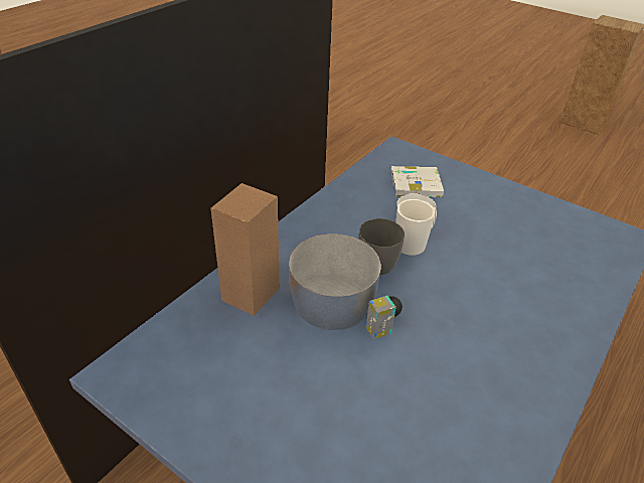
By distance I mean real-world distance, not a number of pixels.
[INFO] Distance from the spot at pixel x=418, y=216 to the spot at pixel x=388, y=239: 4 inches
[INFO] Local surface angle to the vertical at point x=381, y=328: 0°
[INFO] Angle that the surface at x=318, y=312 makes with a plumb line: 6°
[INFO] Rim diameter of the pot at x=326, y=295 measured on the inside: 7 inches
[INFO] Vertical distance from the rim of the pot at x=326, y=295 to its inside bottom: 4 inches
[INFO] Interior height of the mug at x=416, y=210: 4 inches
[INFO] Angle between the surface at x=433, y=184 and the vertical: 90°
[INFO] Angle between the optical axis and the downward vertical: 50°
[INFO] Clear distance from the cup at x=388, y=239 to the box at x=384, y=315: 5 inches
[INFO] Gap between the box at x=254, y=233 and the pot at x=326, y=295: 1 inch
